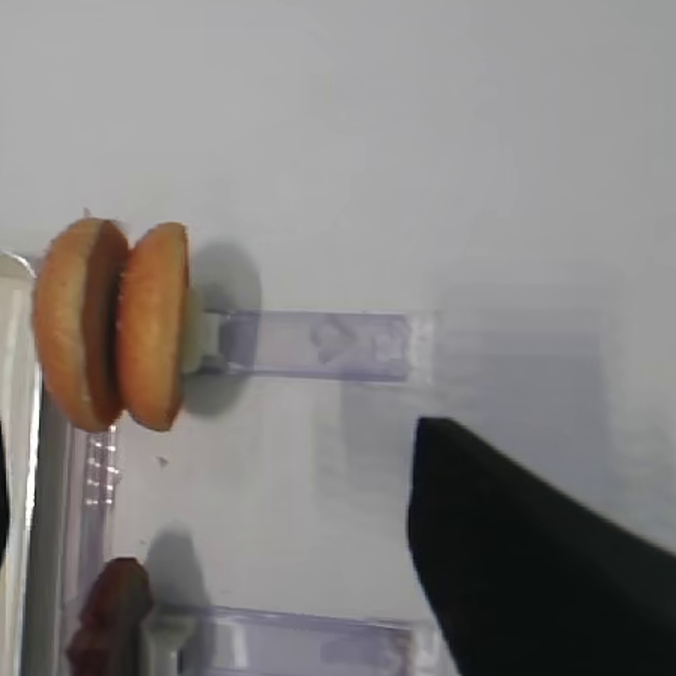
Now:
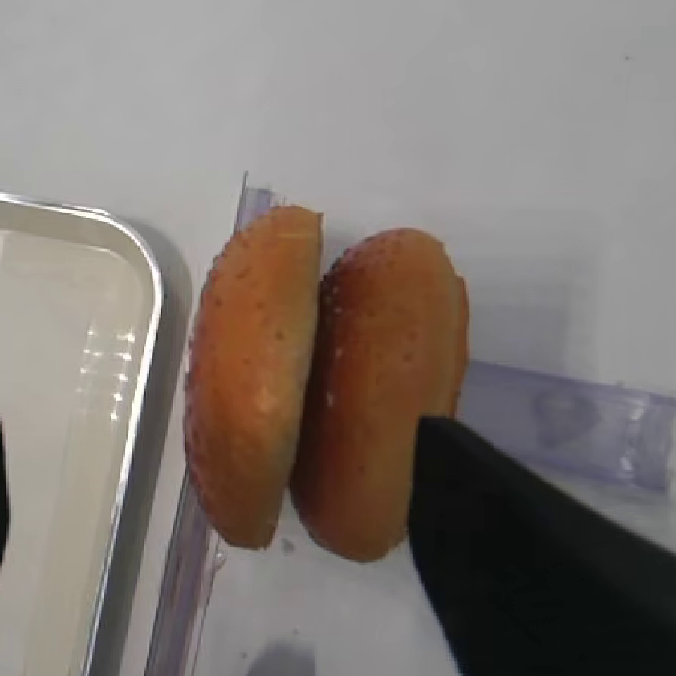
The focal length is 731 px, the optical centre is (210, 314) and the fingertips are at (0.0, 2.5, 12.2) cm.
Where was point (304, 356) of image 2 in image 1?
[77, 294]
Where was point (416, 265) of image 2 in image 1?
[159, 239]
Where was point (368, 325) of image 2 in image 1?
[132, 278]
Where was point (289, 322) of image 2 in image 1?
[68, 276]
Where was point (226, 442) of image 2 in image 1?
[45, 351]
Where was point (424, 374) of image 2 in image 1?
[159, 299]
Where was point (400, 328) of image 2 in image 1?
[146, 275]
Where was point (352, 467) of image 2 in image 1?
[131, 360]
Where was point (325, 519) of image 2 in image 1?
[129, 400]
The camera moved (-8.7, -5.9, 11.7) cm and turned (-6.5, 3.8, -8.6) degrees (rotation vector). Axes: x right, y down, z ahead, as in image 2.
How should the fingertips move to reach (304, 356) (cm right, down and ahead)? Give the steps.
In image 1: (77, 294)
Lens distortion: small
Without the rotation = (77, 294) rotated by (6.5, -3.8, 8.6) degrees = (36, 186)
Disparity in x = 36 - 304 = -268 px
Pixels from centre = 36 - 210 = -174 px
Depth = (focal length * move right - pixels from centre * move ahead) / disparity = (731 * (-8.7) - (-174) * 11.7) / (-268) = (-6359.7 - (-2035.8)) / (-268) = -4323.9 / (-268) = 16.1 cm
Right of the camera = (x - centre x) * depth / focal length = (304 - 210) * 16.1 / 731 = 2.1 cm
Down from the camera = (y - centre y) * depth / focal length = (356 - 314) * 16.1 / 731 = 0.9 cm
Offset = (right, down, depth) - fingertips = (2.1, 0.9, 16.1) - (0.0, 2.5, 12.2) = (2.1, -1.6, 3.9) cm
Is that point where the fingertips would close? no
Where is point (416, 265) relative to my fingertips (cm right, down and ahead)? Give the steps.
In image 1: (159, 239)
Lens distortion: small
Without the rotation = (159, 239) rotated by (6.5, -3.8, 8.6) degrees = (127, 143)
Disparity in x = 127 - 416 = -289 px
Pixels from centre = 127 - 210 = -83 px
Depth = (focal length * move right - pixels from centre * move ahead) / disparity = (731 * (-8.7) - (-83) * 11.7) / (-289) = (-6359.7 - (-971.1)) / (-289) = -5388.6 / (-289) = 18.6 cm
Right of the camera = (x - centre x) * depth / focal length = (416 - 210) * 18.6 / 731 = 5.2 cm
Down from the camera = (y - centre y) * depth / focal length = (265 - 314) * 18.6 / 731 = -1.2 cm
Offset = (right, down, depth) - fingertips = (5.2, -1.2, 18.6) - (0.0, 2.5, 12.2) = (5.2, -3.7, 6.4) cm
Is that point where the fingertips would close? no
